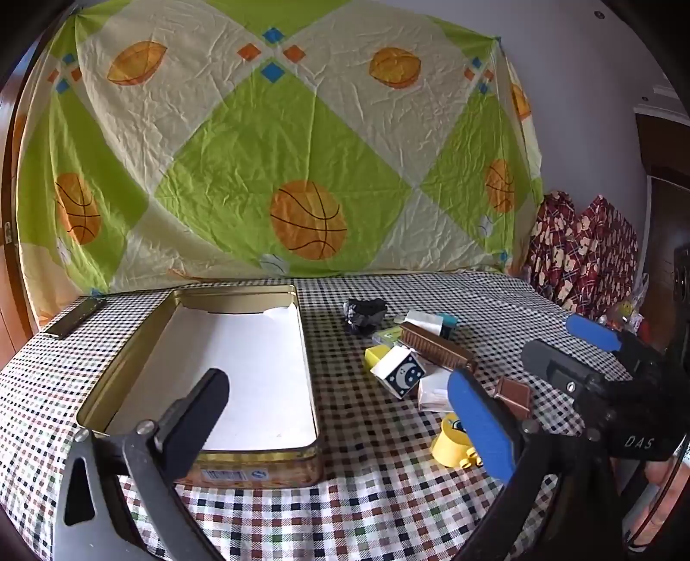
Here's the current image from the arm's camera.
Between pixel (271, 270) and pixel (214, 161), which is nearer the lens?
pixel (214, 161)
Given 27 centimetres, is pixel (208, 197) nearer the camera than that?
no
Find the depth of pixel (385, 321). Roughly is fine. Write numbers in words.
forty centimetres
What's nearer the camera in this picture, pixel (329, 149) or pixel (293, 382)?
pixel (293, 382)
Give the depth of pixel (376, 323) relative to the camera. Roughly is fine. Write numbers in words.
thirty-eight centimetres
